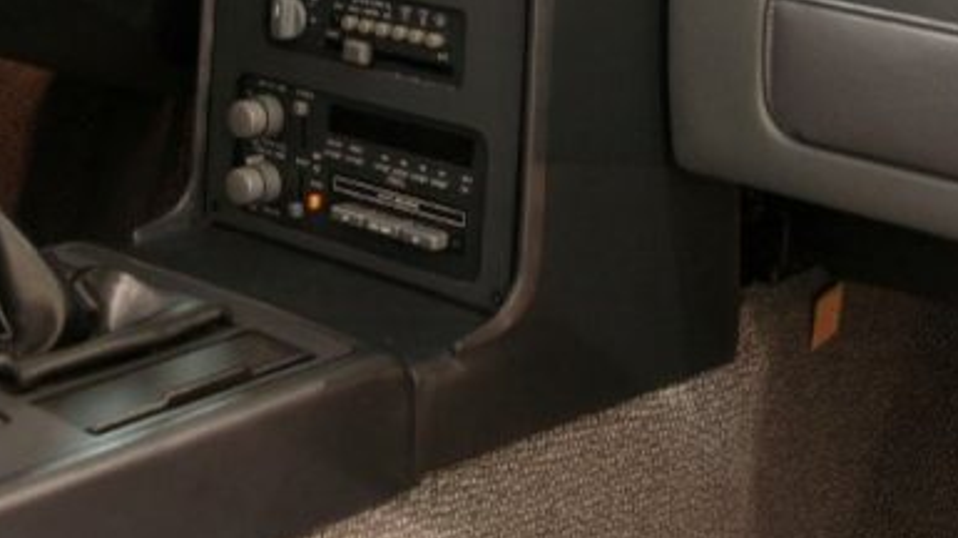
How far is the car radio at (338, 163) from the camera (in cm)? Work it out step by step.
Edges: (226, 140), (484, 204)
Real span ≈ 21.3 cm
Span in the image = √((484 − 226)² + (204 − 140)²) = 266 px
Focal length ≈ 2070 px
Depth = focal length × real span ÷ span in the image = 2070 × 21.3 ÷ 266 = 165.8 cm
